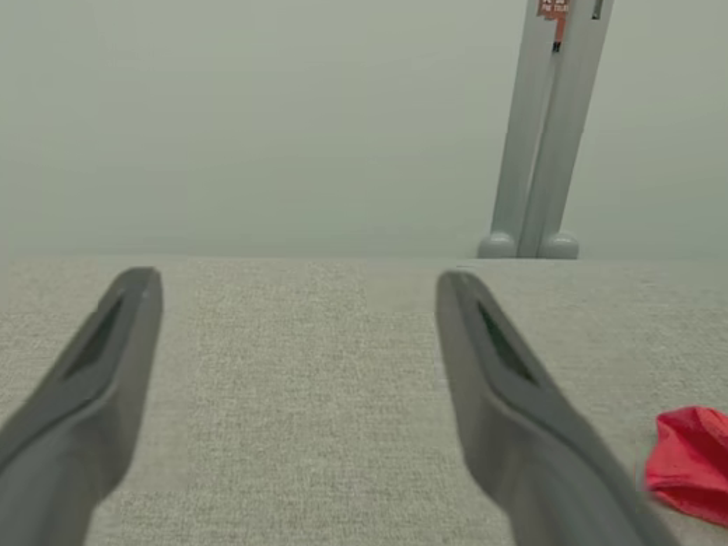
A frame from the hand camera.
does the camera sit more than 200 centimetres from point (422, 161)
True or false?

False.

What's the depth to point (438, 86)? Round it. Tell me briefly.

Looks like 67 centimetres.

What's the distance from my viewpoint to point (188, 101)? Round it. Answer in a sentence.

It's roughly 65 centimetres from the lens.

